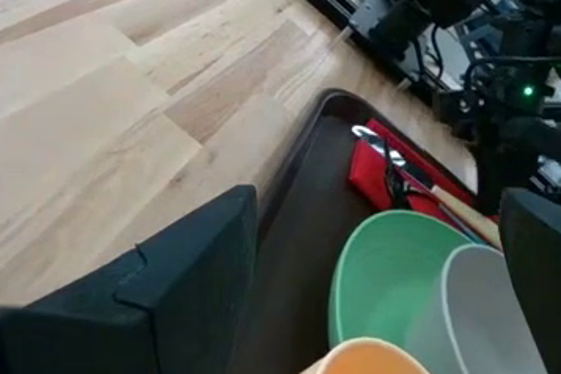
Along the gripper's pointing direction, would the cup seen at column 365, row 373 lie beyond a 20 cm advance? Answer yes or no.

no

What is the remaining forward travel for the fingers to reach the tray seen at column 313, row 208? Answer in centimeters. Round it. Tell me briefly.

About 26 cm, forward only.

Does the tray lie on the left-hand or right-hand side of the gripper? Tell me briefly.

From what I can see, left.

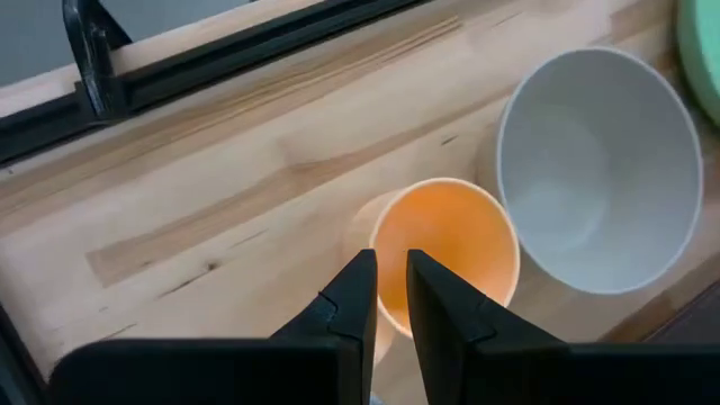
Along the gripper's pointing direction, would the cup seen at column 441, row 217 lie beyond a 20 cm advance? Answer yes or no.

no

What is the remaining forward travel for the fingers to reach the white bowl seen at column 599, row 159? Answer in centimeters. Round it. Tell me briefly.

About 21 cm, forward only.

Does the white bowl lie on the left-hand or right-hand side of the gripper? Tell me briefly.

From what I can see, right.

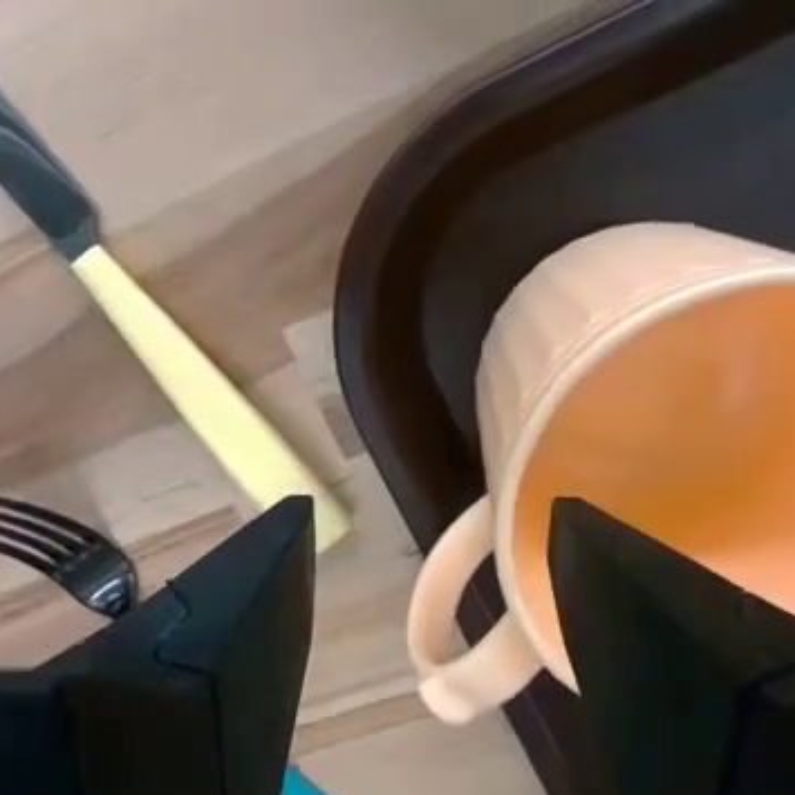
Along the gripper's pointing direction, would the mug lie beyond a 10 cm advance? Answer yes or no.

no

What is the remaining forward travel for the fingers to reach the fork? Answer in centimeters. Round it. Tell me briefly.

About 11 cm, forward only.

Does the fork lie on the left-hand or right-hand side of the gripper? Tell me briefly.

From what I can see, left.

